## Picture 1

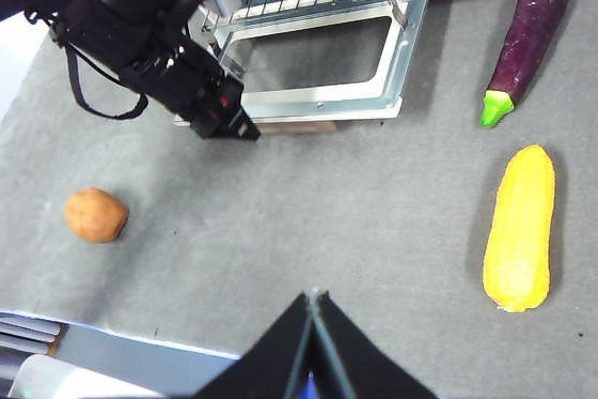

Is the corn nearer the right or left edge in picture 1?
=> Right
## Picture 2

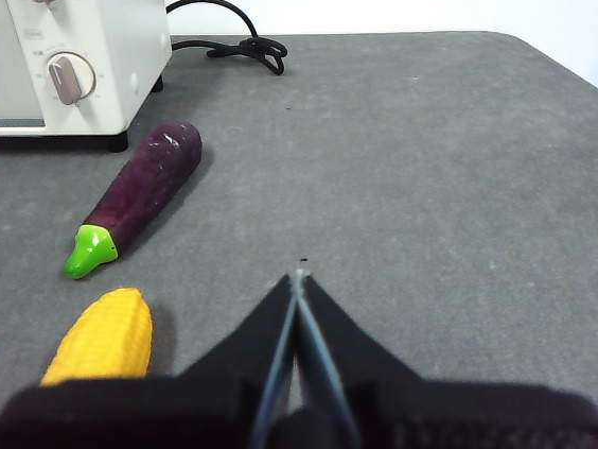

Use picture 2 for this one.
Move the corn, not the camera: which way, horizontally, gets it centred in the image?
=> Right
